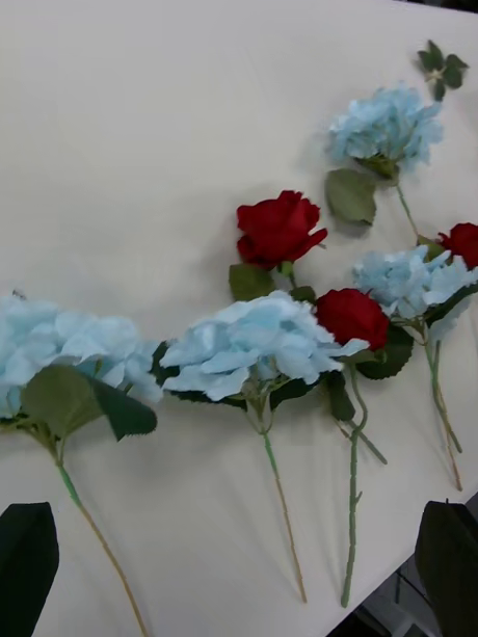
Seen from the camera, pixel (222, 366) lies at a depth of 28.5 cm.
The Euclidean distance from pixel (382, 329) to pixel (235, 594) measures 27.2 cm.
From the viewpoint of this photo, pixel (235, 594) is 35.5 cm away.
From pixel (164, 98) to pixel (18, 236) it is 21.3 cm.
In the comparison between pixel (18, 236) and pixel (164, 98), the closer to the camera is pixel (18, 236).
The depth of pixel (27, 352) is 26.1 cm.
